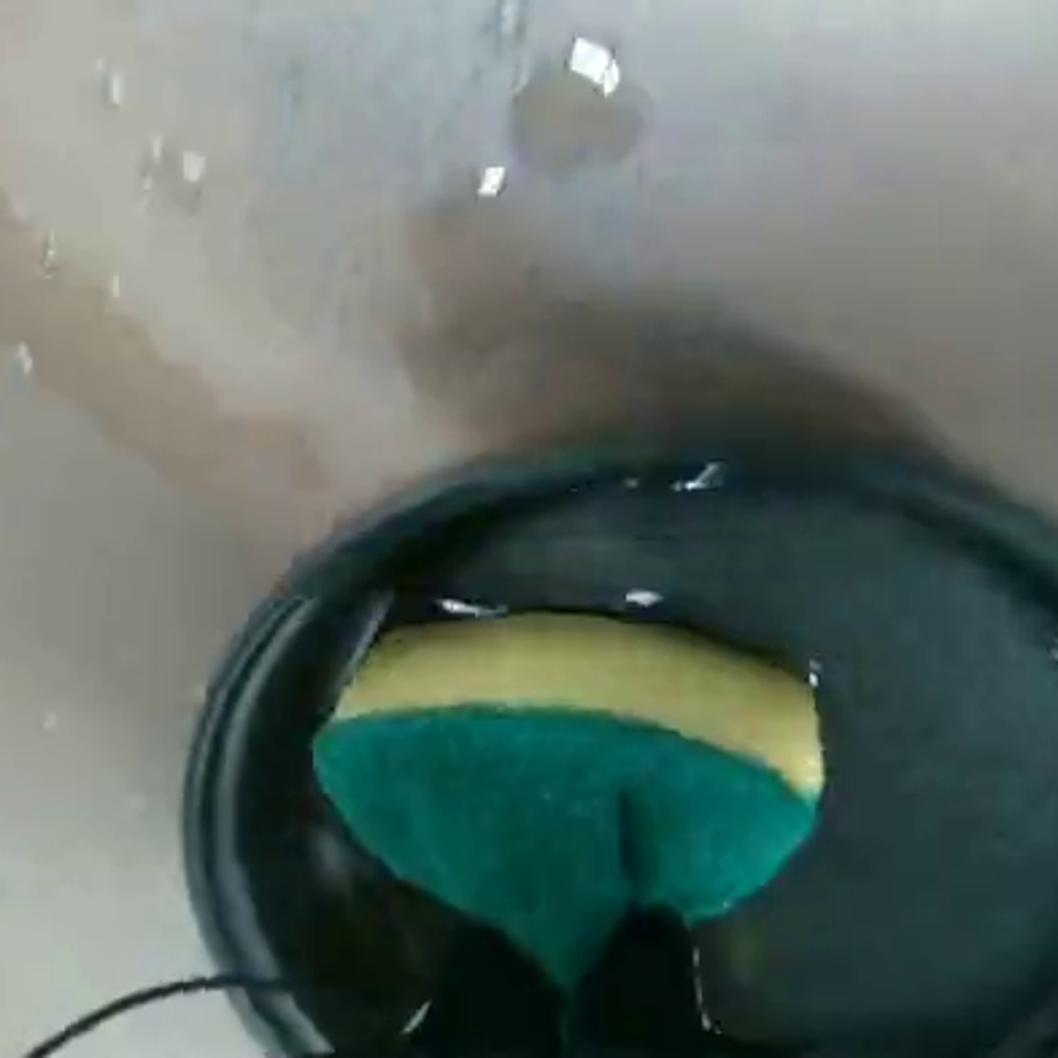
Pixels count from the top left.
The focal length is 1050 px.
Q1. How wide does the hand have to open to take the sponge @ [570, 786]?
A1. 6.4 cm

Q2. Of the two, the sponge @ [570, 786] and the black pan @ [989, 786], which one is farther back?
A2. the black pan

